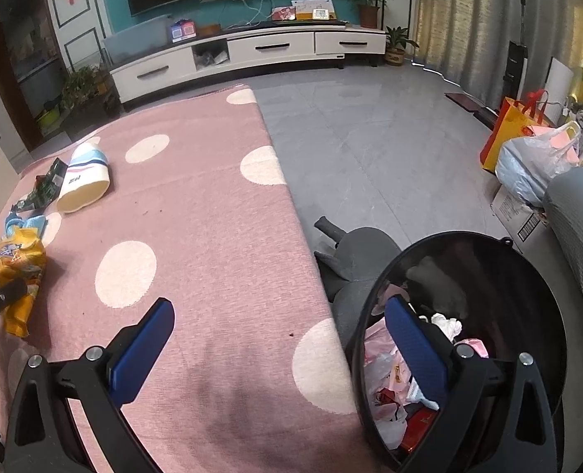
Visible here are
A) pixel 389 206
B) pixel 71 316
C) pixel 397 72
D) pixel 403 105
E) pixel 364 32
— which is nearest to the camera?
pixel 71 316

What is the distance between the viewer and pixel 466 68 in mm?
1388

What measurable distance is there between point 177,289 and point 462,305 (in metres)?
0.320

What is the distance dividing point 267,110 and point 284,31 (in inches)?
29.19

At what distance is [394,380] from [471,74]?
231.3 cm

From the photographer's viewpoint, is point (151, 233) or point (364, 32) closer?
point (151, 233)

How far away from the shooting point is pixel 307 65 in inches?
62.03

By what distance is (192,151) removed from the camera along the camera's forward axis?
0.290m

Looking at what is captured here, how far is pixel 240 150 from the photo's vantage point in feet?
0.932

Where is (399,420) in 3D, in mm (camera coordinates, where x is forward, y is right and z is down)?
(196, 113, 192)

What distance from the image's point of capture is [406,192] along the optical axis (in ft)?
2.686

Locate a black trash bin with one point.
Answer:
(533, 289)

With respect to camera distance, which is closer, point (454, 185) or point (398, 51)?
point (454, 185)

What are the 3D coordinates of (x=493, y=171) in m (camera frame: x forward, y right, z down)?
(0.871, 0.931, -0.284)

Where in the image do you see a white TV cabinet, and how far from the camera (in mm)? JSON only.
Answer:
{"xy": [244, 53], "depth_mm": 1371}

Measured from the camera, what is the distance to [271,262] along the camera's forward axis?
0.196m

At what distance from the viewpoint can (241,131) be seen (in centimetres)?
31.1

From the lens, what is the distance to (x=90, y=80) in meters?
1.159

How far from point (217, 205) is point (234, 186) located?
0.095ft
